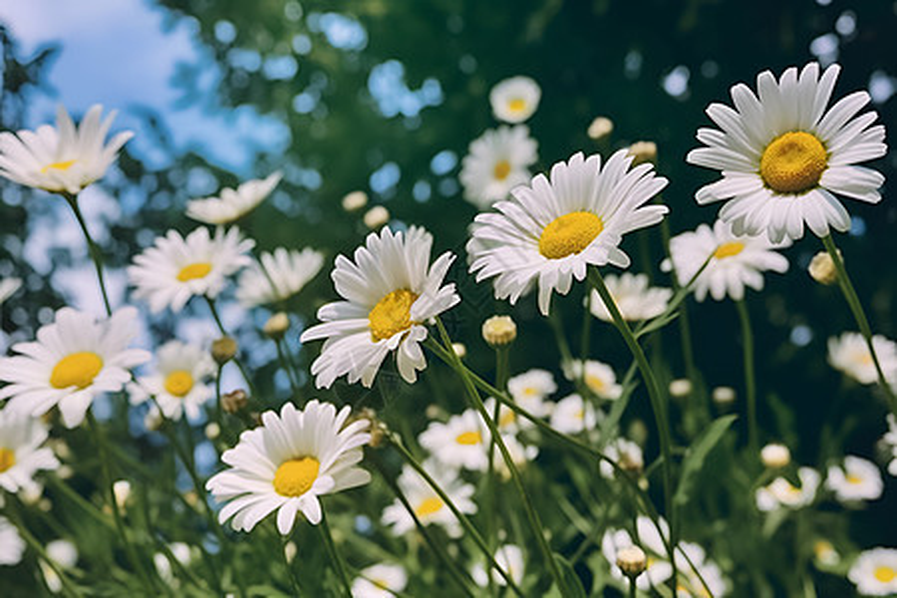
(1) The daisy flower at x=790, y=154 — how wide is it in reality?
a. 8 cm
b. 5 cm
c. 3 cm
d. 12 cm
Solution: b. 5 cm
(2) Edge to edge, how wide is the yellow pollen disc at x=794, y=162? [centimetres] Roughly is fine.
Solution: 2 cm
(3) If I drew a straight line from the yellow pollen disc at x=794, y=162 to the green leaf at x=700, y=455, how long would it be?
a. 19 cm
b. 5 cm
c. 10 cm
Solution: c. 10 cm
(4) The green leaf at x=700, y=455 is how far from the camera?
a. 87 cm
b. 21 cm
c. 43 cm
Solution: c. 43 cm
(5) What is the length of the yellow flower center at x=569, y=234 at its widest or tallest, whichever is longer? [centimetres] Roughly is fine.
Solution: 2 cm
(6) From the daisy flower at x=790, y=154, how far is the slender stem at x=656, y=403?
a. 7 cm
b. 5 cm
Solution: a. 7 cm
